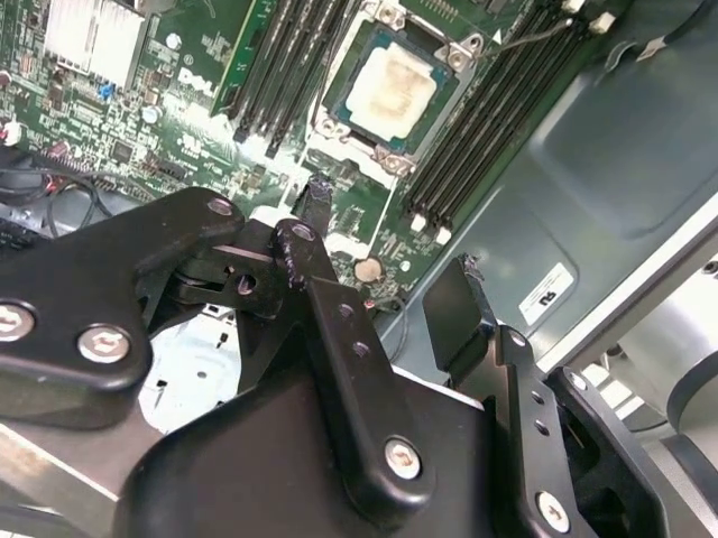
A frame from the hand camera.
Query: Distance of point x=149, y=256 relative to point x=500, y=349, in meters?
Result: Around 0.083 meters.
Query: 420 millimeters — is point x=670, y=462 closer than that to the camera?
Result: Yes.
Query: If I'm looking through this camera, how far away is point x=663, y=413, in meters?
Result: Around 0.327 meters.
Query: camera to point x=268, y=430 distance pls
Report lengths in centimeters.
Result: Around 6.4 centimeters.
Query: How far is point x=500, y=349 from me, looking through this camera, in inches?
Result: Around 4.4 inches.
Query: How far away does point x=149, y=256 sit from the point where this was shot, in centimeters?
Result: Around 7.9 centimeters.
